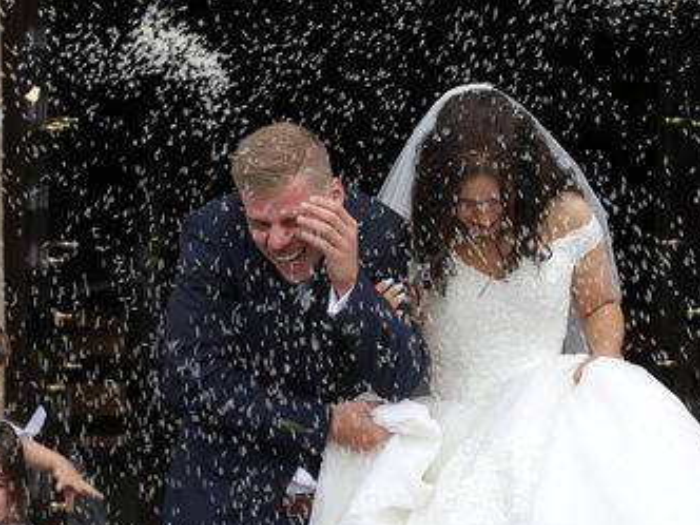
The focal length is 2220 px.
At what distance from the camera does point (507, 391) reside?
195 inches

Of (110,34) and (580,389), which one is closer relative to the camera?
(580,389)

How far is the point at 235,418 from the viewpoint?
482 centimetres

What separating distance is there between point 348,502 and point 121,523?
3702mm

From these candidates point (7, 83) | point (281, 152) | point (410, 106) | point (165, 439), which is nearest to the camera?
point (281, 152)

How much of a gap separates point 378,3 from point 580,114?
78.5 inches

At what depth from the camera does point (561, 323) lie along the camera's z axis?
200 inches

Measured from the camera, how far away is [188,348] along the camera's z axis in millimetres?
4873

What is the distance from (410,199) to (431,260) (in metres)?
0.16

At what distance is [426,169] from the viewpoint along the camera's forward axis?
499 cm

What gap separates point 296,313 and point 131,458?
4679mm

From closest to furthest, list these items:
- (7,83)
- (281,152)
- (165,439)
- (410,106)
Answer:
1. (281,152)
2. (7,83)
3. (165,439)
4. (410,106)

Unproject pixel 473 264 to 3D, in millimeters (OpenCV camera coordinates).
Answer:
(280, 5, 5024)

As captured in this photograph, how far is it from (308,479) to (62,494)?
987mm

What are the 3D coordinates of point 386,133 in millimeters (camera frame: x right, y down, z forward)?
(194, -676, 11678)

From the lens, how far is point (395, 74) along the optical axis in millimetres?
11759

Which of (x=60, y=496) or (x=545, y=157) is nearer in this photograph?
(x=545, y=157)

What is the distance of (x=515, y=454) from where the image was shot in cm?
473

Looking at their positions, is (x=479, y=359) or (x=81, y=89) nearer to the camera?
(x=479, y=359)

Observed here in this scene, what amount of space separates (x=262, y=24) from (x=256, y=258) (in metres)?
6.98

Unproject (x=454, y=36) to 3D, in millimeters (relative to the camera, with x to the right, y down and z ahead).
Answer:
(540, -1168, 11487)

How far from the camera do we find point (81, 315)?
10012 mm

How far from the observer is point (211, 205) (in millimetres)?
4962
